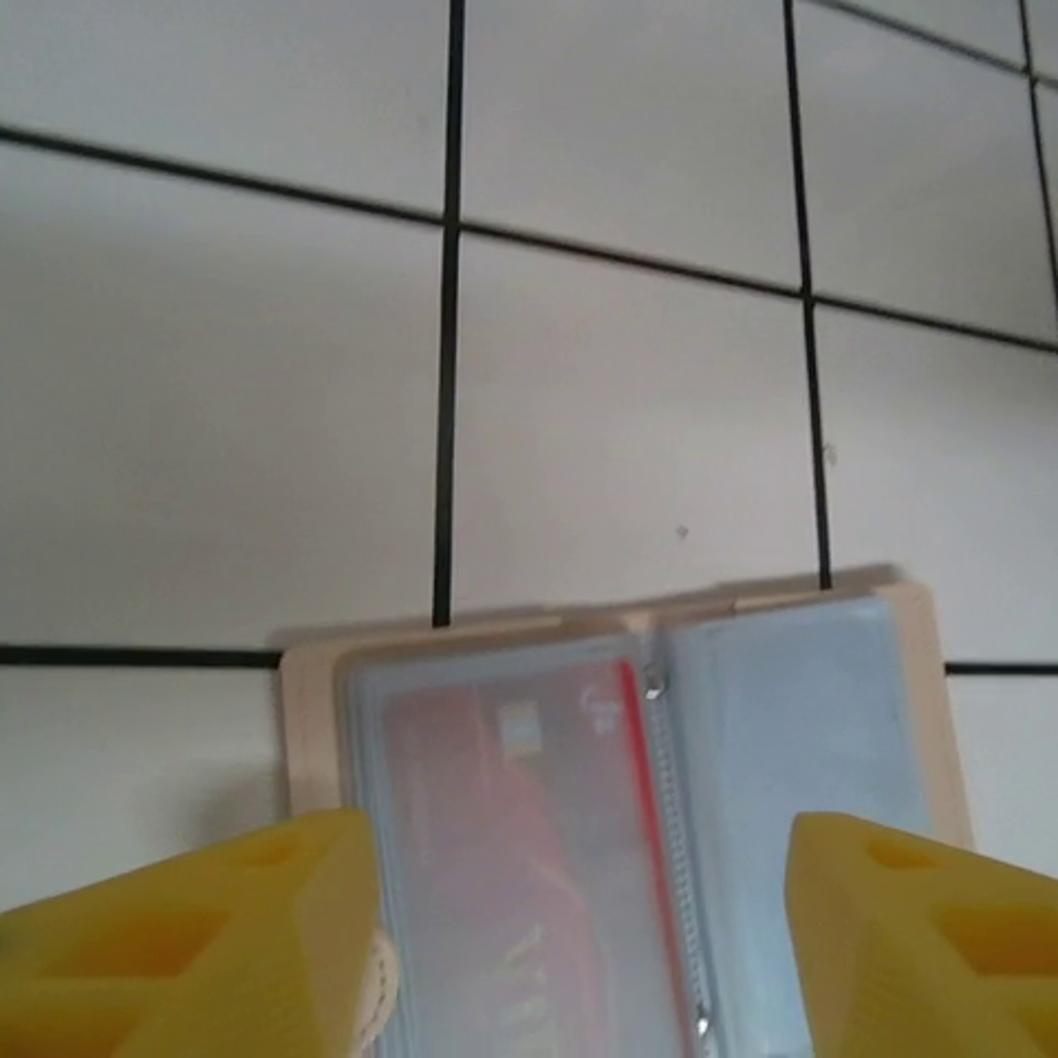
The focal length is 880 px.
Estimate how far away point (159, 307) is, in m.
0.172
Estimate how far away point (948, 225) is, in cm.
26.4
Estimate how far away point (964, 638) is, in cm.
23.7
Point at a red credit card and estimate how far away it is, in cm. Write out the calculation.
Location: (532, 880)
Edges: (399, 892), (658, 854)
Size in the image = √((658 - 399)² + (892 - 854)²) = 262 px
True size ≈ 5.4 cm
Depth = focal length · true size / size in the image = 880 · 5.4 / 262 = 18.1 cm
